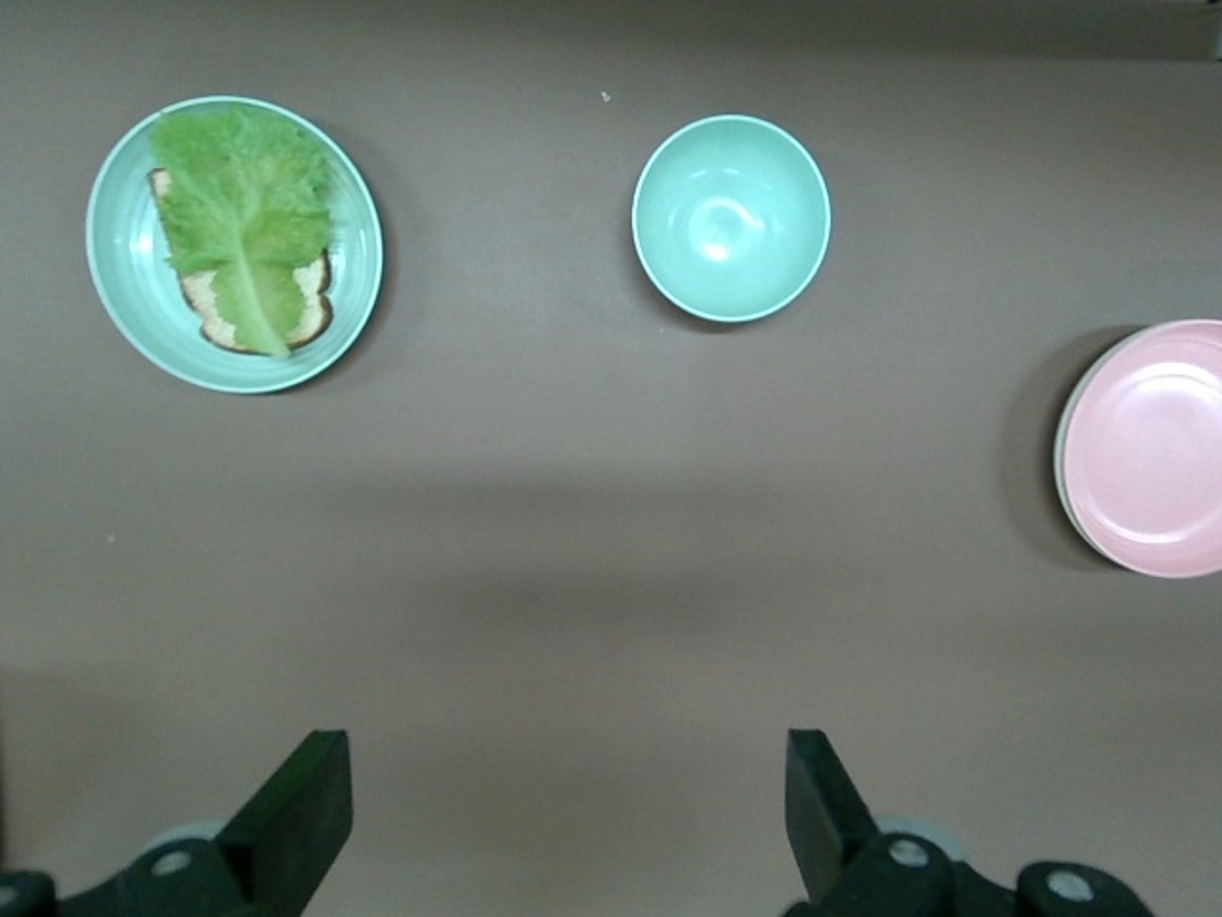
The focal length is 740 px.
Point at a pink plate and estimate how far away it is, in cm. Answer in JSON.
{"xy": [1138, 438], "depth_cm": 57.5}
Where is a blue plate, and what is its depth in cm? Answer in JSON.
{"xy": [125, 239], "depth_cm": 51.5}
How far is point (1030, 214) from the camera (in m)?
0.558
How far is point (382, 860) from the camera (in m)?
0.605
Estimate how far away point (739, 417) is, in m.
0.569
